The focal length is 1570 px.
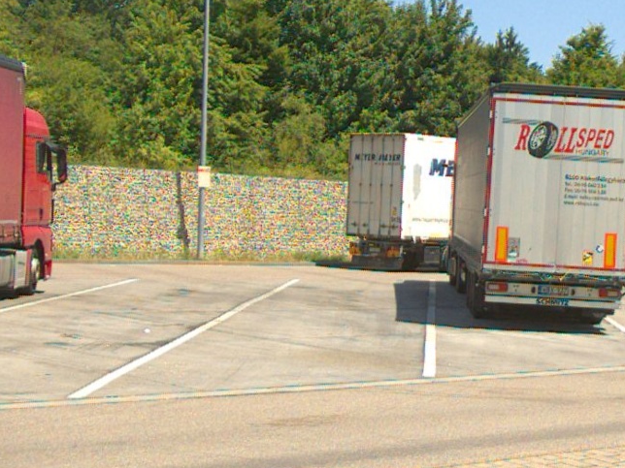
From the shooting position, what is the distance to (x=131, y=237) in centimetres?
4750

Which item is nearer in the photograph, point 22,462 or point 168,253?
point 22,462

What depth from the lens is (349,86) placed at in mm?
58020

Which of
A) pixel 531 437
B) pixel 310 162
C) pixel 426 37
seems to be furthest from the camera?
pixel 426 37

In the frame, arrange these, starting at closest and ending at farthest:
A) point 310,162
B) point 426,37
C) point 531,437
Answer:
point 531,437 < point 310,162 < point 426,37

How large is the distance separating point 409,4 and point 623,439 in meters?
50.9

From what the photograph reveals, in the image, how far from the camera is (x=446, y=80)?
5993cm

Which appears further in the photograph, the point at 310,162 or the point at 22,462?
the point at 310,162

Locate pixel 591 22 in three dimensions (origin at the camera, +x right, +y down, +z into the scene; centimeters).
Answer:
(1253, -909, 6984)

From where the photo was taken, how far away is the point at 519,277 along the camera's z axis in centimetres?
2641

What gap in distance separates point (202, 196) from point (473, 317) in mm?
20459

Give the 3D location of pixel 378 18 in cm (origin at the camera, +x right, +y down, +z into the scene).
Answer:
(252, -773, 5909)

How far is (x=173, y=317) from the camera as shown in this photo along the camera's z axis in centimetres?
2635

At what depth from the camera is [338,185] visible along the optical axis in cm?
5322

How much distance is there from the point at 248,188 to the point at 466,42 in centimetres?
1593

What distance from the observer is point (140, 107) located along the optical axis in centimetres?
5071

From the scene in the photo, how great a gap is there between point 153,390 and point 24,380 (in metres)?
1.45

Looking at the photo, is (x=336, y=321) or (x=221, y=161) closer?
(x=336, y=321)

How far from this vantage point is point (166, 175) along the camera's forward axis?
48.7 m

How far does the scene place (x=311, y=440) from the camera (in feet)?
40.0

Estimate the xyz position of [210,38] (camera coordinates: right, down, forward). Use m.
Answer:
(-3.34, -6.18, 52.56)

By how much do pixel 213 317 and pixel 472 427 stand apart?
14.0 m

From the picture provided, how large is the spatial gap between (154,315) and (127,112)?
24.9m
